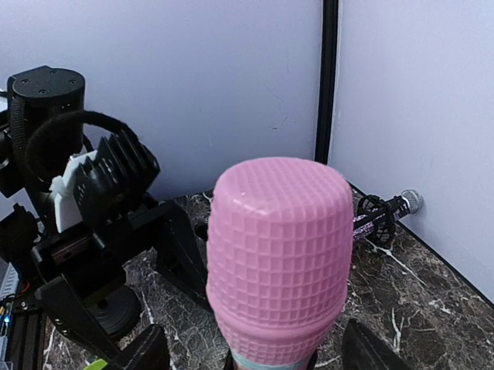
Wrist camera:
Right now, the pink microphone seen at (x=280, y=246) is 5 cm from the gripper tips.
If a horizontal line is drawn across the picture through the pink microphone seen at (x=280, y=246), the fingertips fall below it.
